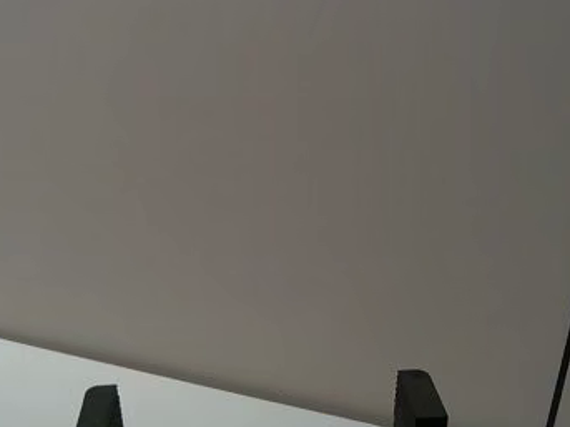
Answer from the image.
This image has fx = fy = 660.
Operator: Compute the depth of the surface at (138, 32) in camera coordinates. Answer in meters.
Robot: Estimated at 0.448 m.
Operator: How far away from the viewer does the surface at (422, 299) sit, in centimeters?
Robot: I'd say 45.2 cm.
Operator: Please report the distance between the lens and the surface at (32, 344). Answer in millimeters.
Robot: Depth: 526 mm.
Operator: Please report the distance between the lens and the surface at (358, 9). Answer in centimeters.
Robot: I'd say 41.6 cm.
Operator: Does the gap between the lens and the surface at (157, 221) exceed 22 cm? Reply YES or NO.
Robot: YES
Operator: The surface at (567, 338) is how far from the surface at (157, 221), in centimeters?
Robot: Roughly 29.4 cm.
